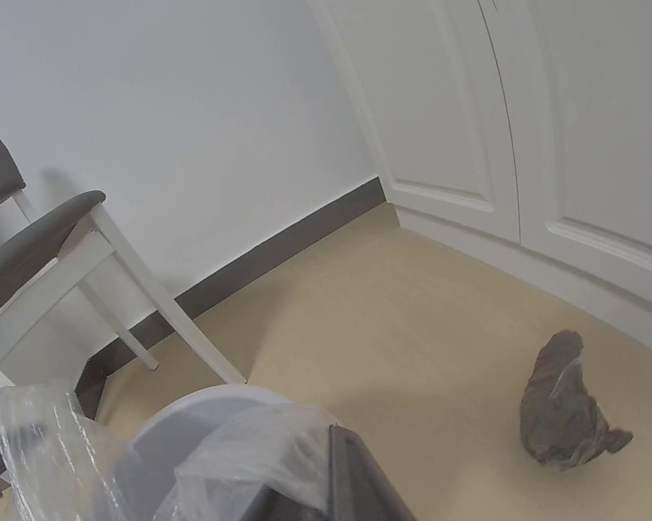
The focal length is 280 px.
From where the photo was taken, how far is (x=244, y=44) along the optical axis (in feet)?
2.149

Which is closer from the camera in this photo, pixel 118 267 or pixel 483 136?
pixel 483 136

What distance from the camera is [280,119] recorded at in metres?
0.766

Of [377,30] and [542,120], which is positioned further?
[377,30]

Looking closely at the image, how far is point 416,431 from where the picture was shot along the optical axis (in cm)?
32.7

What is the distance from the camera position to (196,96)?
2.164 feet

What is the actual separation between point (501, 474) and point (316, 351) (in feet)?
1.218

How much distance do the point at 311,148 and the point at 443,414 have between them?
0.765m

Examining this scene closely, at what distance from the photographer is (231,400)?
0.193m

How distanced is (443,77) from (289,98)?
1.684ft

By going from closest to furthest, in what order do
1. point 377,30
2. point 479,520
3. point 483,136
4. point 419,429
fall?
point 479,520, point 419,429, point 483,136, point 377,30

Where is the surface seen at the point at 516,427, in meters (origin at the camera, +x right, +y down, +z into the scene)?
(0.239, 0.202, 0.273)

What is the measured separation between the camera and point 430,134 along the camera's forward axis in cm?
47.0

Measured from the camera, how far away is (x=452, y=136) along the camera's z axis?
42.9 centimetres

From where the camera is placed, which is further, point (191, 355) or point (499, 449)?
point (191, 355)

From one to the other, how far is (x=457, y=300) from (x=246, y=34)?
2.768ft

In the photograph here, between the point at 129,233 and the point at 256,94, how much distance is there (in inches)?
20.58

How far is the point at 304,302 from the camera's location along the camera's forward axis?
68.1 centimetres

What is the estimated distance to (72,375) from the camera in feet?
2.053

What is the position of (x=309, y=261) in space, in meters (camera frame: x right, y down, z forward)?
(-0.048, 0.003, 0.851)

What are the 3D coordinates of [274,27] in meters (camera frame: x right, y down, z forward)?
(-0.142, -0.656, 0.664)

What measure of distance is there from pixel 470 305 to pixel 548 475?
11.87 inches

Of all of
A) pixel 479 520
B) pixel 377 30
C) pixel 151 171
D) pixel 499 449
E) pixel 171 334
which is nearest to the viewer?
pixel 479 520
